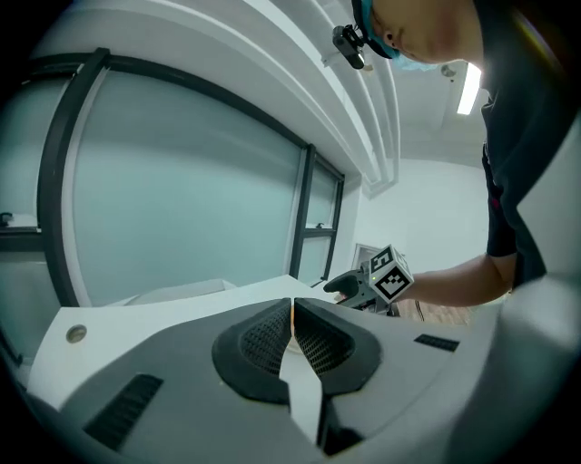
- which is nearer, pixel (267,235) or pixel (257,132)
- Pixel (257,132)
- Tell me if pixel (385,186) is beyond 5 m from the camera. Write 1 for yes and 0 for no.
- 0
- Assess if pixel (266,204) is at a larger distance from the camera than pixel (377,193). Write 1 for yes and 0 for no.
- 0
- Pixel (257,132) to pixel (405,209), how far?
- 2.75 m
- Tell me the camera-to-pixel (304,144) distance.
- 1.22 m
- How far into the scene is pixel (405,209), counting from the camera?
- 2.15 m
